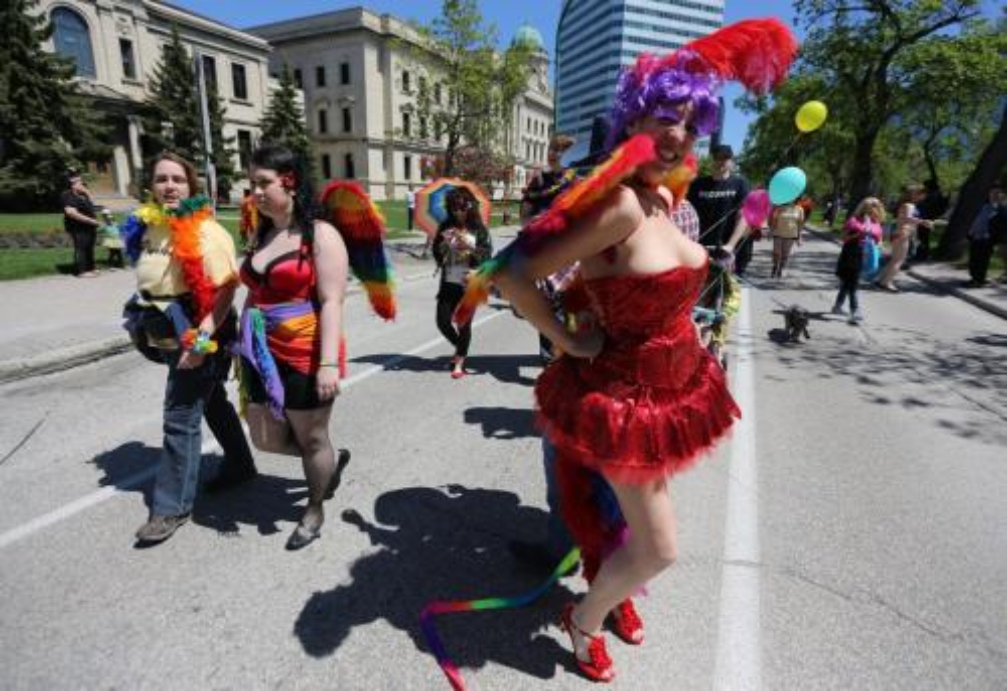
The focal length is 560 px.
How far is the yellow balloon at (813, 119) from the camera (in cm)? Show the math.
Edges: (794, 116), (827, 116)
Actual size ≈ 21.3 cm
Size in the image = 827 - 794 = 33 px
Depth = focal length * actual size / size in the image = 560 * 21.3 / 33 = 361.5 cm
